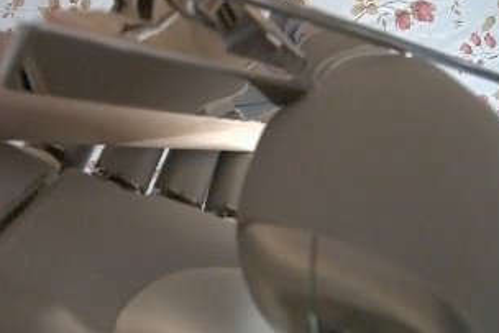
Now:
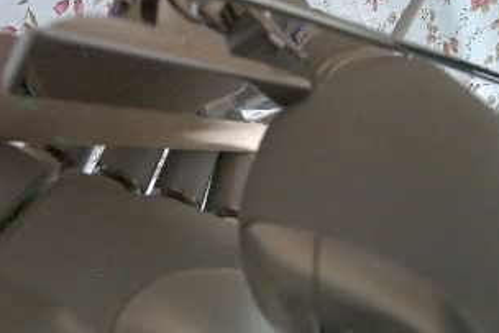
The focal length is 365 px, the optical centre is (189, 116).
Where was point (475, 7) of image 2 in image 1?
out of view
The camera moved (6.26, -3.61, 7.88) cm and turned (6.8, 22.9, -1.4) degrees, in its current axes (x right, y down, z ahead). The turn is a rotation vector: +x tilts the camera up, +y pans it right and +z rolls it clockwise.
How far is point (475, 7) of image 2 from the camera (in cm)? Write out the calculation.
Same point in image 1: out of view, so can't triangulate
Depth by eye ≈ 78.6 cm
